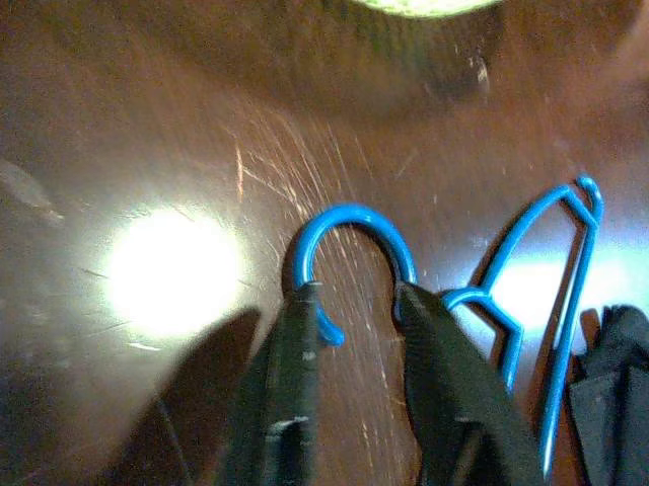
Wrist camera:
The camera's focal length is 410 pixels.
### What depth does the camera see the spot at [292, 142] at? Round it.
The spot at [292, 142] sits about 14 cm away.

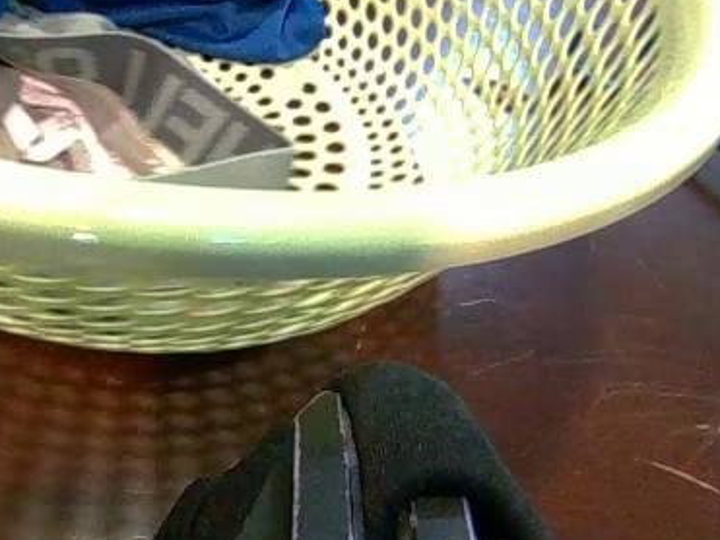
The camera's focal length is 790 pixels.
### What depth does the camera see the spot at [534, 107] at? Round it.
The spot at [534, 107] sits about 25 cm away.

